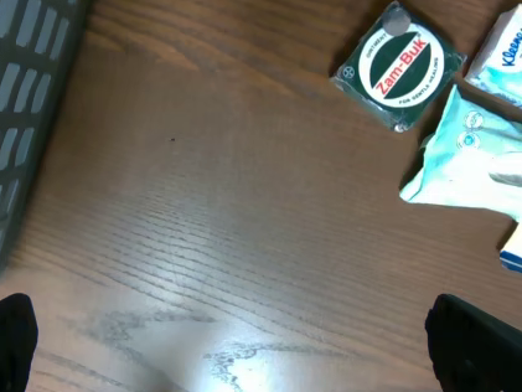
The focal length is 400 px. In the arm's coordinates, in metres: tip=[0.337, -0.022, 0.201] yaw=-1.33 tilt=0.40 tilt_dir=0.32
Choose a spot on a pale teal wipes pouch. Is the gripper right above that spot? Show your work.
Pale teal wipes pouch: pixel (506, 168)
Where the gripper would land: (235, 204)
Gap right in the image ≈ 0.176 m
Gap up in the image ≈ 0.031 m
Image right, in the arm's axes = (cos(yaw), sin(yaw)) = (cos(-1.33), sin(-1.33)) = (0.238, -0.971)
Image up, in the arm's axes = (-sin(yaw), cos(yaw)) = (0.971, 0.238)
Move = gap right × image right + gap up × image up = 0.176 × (0.238, -0.971) + 0.031 × (0.971, 0.238) = (0.072, -0.164) m
New position = tip + move = (0.337, -0.022) + (0.072, -0.164) = (0.409, -0.186) m
Length of the move = √(0.072² + (-0.164)²) = 0.179 m
Lined up (within 0.02 m)? 0.179 ≥ 0.02, so no
